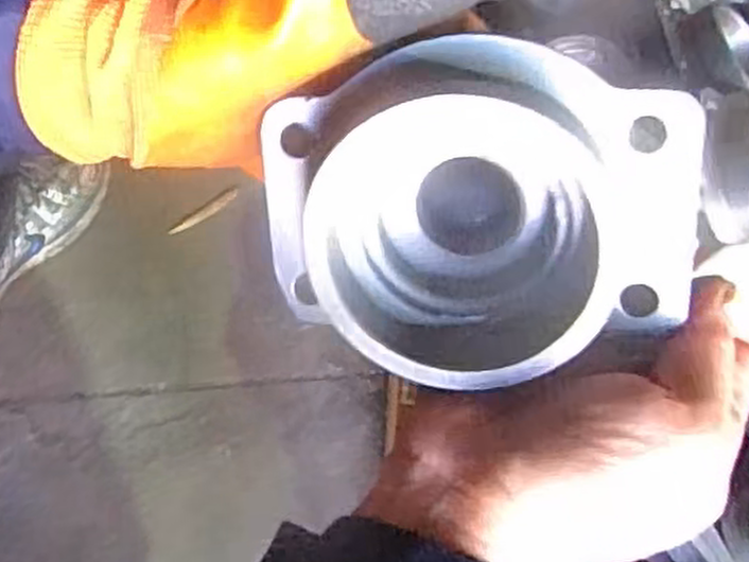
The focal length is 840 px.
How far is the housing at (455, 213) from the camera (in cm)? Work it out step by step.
Edge pixels: (265, 210), (700, 210)
Physical size ≈ 13.1 cm
Apparent size = 700 - 265 = 435 px
Depth = focal length · physical size / apparent size = 840 · 13.1 / 435 = 25.3 cm
